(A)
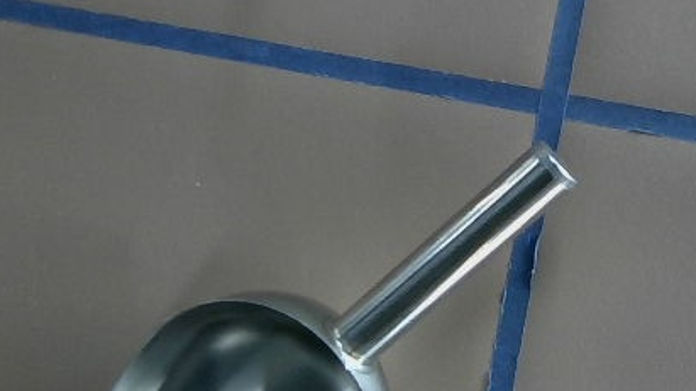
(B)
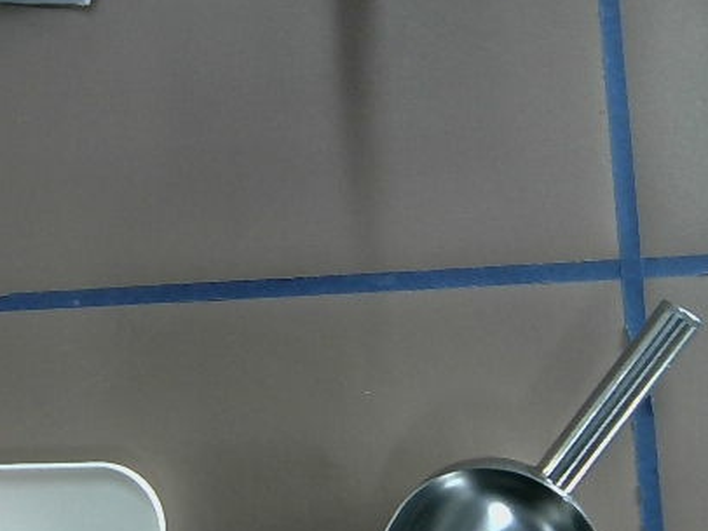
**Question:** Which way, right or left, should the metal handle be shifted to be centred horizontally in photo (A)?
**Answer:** left

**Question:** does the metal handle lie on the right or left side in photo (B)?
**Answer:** right

